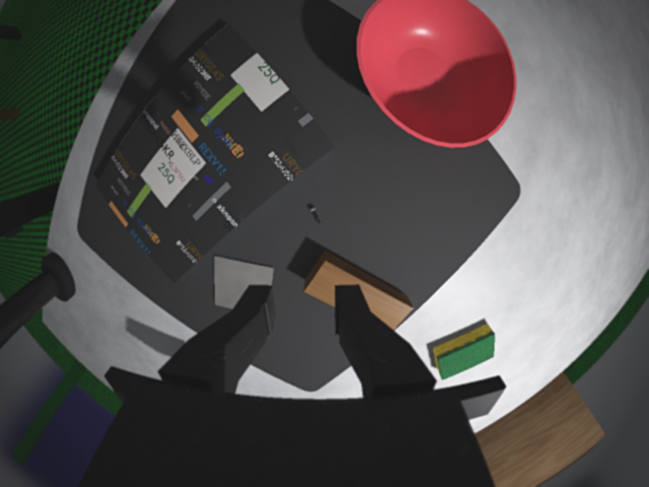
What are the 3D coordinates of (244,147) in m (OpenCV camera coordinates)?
(-0.070, -0.084, 0.209)

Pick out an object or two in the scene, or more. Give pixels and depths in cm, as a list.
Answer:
- tile [237, 279]: 27.6 cm
- sponge [464, 351]: 29.8 cm
- block [373, 288]: 25.5 cm
- bowl [437, 69]: 19.0 cm
- bolt [315, 215]: 24.7 cm

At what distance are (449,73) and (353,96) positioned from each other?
100 millimetres

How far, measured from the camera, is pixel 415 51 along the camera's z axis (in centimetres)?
18.4

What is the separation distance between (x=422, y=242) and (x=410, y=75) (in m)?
0.170

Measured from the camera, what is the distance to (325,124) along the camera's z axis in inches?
8.56

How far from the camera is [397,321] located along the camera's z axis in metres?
0.272

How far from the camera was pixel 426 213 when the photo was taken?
249mm

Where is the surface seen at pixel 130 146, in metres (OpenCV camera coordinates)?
(-0.201, -0.100, 0.202)

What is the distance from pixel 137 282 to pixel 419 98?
0.397 metres

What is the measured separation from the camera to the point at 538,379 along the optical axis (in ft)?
1.295

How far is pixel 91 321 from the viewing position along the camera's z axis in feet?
1.062

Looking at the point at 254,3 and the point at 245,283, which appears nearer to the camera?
the point at 254,3

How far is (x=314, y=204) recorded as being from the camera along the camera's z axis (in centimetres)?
24.7

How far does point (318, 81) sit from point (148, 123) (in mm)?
171

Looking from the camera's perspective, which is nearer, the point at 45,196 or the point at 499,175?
the point at 499,175

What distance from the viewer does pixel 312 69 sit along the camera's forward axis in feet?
0.647
